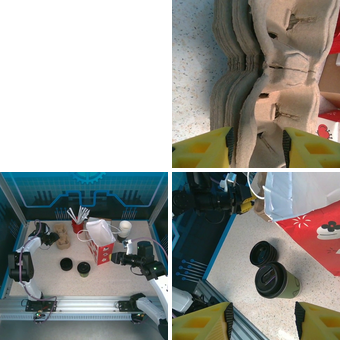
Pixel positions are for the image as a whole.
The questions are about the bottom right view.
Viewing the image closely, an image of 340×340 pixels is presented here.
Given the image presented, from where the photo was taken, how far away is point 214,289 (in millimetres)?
680

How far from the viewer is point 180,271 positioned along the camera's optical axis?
0.761m

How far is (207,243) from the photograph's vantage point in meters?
0.822

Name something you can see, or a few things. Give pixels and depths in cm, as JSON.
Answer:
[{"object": "coffee", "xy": [277, 281], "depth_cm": 29.1}]

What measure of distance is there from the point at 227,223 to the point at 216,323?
2.732 ft

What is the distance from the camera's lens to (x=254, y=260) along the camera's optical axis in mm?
474

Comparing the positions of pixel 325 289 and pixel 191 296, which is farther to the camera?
pixel 191 296

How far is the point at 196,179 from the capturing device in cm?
37.8

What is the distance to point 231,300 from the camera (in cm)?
56.3

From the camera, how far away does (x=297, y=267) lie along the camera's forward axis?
1.334ft

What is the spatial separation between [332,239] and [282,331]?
0.987 feet

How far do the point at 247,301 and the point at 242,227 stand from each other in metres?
0.376

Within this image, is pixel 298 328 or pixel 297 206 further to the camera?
pixel 297 206

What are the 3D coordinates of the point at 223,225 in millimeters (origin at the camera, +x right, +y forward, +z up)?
(-197, 859, 192)

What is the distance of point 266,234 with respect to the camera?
559 mm

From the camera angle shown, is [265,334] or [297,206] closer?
[297,206]

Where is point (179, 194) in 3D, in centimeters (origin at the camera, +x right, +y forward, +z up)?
(-20.4, 37.1, 16.2)

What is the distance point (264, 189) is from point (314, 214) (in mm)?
91
